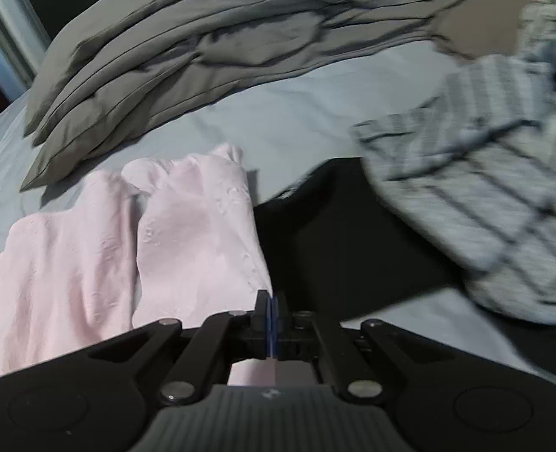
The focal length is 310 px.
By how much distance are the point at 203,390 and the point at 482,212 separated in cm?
18.4

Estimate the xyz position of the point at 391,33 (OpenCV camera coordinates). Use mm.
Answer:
(195, -325, 447)

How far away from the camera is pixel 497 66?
0.178 m

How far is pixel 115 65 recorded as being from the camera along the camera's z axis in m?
0.383

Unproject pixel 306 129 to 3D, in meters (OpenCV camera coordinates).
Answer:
(0.033, -0.112, 0.360)

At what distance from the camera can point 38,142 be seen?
0.410m

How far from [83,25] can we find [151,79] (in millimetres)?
209

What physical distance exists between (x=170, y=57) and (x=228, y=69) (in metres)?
0.090

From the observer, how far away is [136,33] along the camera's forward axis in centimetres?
38.1

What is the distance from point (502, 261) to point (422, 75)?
32.9cm

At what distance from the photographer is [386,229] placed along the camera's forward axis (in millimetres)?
235

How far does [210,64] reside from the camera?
16.48 inches

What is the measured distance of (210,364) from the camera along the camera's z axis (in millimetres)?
66

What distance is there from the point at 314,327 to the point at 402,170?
18.1 centimetres

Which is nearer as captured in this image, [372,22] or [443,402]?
[443,402]

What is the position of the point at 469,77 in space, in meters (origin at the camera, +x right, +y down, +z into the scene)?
(0.154, -0.118, 0.203)

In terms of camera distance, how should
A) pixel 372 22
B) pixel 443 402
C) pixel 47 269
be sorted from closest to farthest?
pixel 443 402, pixel 47 269, pixel 372 22

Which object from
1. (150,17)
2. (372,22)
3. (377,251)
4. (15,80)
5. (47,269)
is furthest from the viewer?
(15,80)

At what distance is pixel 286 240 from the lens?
255 mm

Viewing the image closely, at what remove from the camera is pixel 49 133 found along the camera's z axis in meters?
0.405

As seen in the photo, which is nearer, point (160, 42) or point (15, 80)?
point (160, 42)

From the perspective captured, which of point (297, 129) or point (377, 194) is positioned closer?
point (377, 194)

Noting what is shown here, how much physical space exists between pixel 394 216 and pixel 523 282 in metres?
0.114
